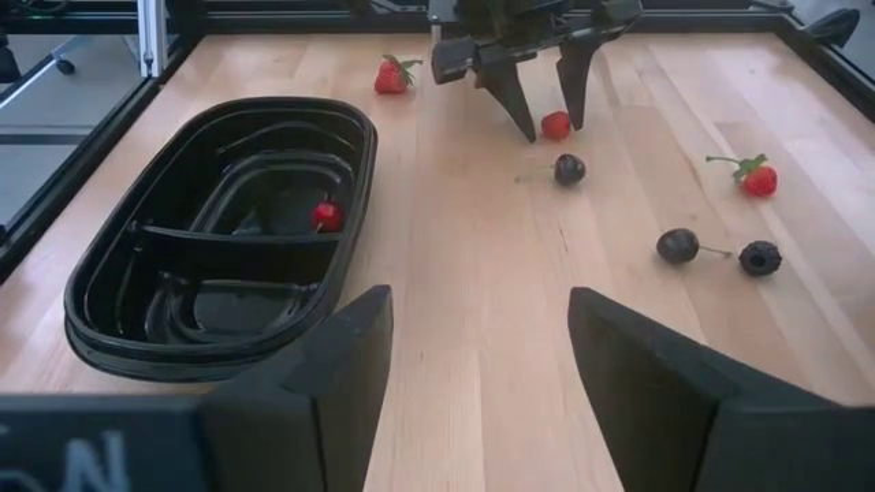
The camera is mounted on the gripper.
- In which direction, leftward or rightward from the camera, would a sideways sweep of the dark bumpy berry located at 760,254 bring it into contact with the red berry located at 554,123?
- Leftward.
- True or false: from the camera, it is false that the dark bumpy berry located at 760,254 is right of the red berry located at 554,123?
- False.
